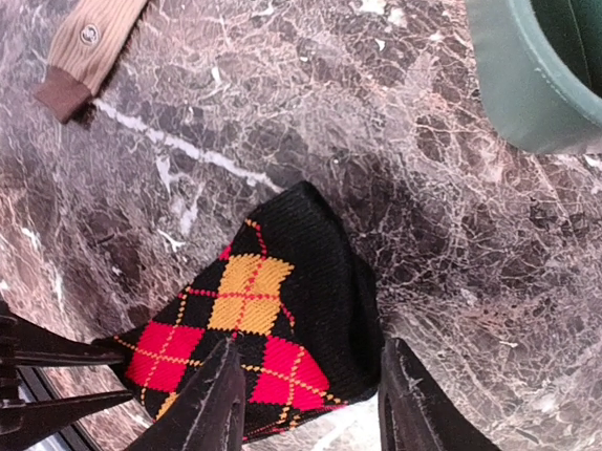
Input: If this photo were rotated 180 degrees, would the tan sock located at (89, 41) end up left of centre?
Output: No.
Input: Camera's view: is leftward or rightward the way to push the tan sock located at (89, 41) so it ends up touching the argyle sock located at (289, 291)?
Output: Rightward.
